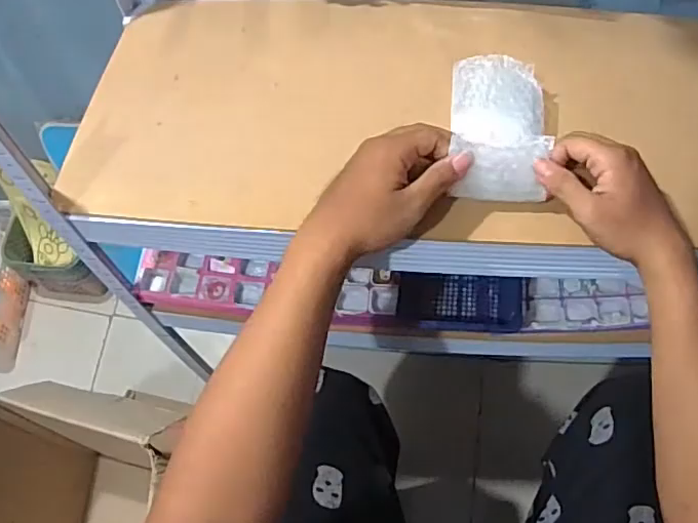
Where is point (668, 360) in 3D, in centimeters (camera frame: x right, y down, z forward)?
(23.0, 7.9, 41.7)

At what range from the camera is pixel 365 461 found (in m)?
0.633

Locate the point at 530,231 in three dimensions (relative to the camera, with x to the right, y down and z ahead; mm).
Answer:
(150, -23, 509)

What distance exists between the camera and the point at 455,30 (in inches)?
24.19

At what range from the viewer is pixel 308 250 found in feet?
1.511

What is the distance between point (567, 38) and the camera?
1.966 ft

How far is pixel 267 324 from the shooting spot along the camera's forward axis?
440 millimetres

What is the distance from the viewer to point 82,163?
0.586 m

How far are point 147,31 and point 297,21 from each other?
0.181m

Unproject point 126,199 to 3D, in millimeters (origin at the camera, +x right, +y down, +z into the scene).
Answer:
(-205, -52, 555)

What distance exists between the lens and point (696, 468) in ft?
1.223

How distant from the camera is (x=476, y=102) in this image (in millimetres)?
544

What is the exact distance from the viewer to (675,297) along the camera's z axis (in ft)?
1.378
